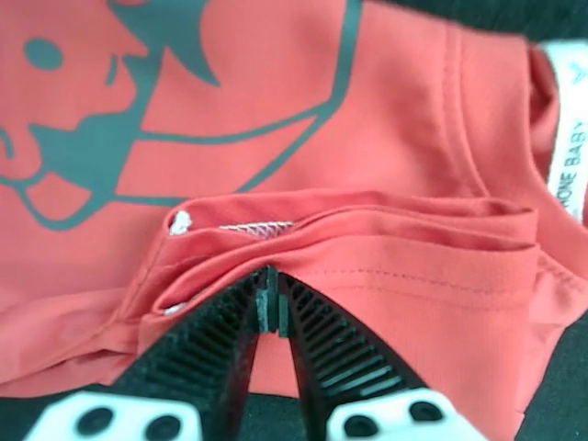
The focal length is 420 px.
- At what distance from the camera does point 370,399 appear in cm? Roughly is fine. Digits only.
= 8
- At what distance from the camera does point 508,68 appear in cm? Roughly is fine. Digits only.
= 11
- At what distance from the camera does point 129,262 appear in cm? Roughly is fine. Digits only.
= 14
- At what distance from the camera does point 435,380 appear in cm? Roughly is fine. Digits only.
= 13
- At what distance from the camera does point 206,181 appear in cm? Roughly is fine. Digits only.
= 13
